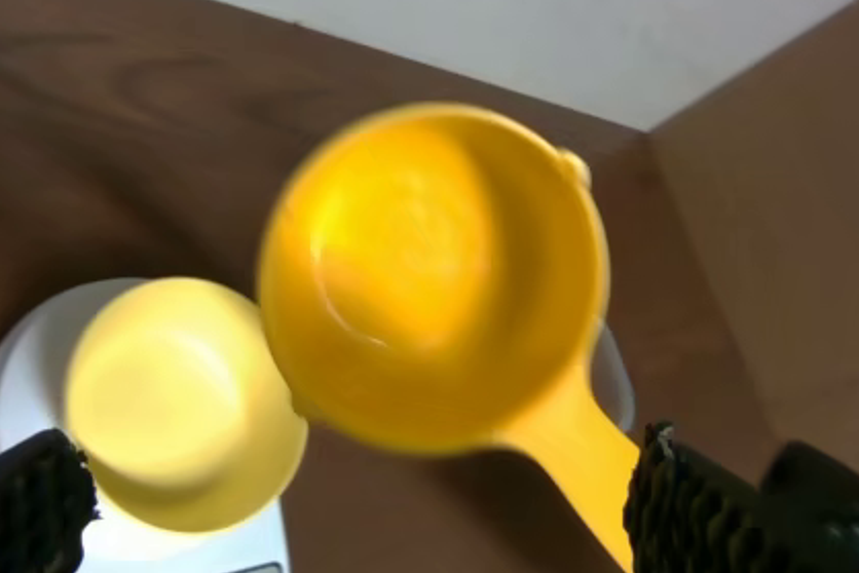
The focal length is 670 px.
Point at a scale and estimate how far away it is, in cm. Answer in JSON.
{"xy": [151, 569], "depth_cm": 32.0}
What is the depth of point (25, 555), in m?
0.084
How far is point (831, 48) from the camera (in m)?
0.813
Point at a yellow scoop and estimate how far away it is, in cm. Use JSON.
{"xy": [434, 251], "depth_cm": 14.5}
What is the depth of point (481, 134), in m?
0.126
